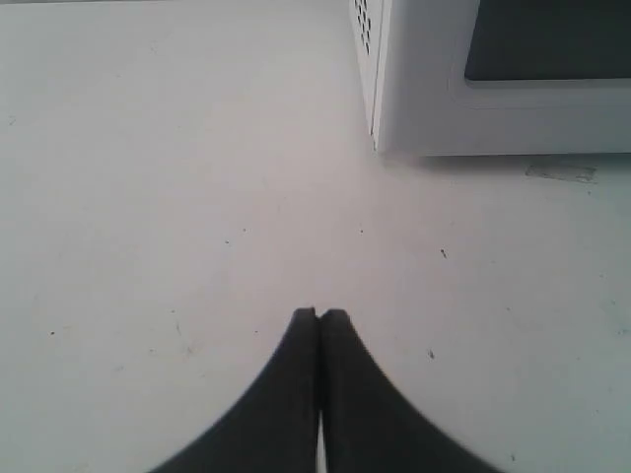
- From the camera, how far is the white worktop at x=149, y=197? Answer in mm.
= 352
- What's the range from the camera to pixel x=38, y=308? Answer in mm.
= 275
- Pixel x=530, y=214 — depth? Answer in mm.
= 343
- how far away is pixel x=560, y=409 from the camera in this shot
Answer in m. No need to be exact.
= 0.23
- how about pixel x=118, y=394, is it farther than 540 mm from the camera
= no
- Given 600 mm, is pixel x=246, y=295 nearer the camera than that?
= yes
